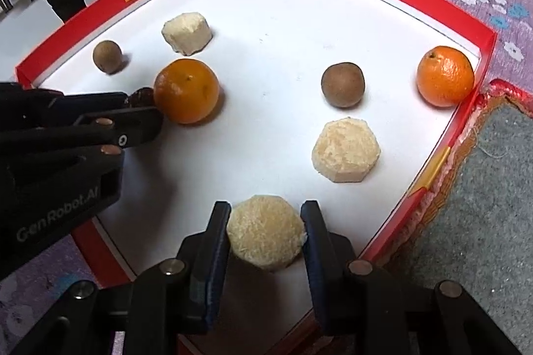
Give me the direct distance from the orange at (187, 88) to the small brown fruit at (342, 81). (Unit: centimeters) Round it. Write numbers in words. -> seven centimetres
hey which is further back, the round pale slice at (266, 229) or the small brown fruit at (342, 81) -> the small brown fruit
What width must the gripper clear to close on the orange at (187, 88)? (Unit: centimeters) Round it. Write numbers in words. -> three centimetres
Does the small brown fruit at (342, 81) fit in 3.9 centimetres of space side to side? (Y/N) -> Y
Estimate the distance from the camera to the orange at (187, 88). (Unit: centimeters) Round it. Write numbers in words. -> fourteen centimetres
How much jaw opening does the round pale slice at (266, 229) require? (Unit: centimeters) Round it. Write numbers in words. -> three centimetres
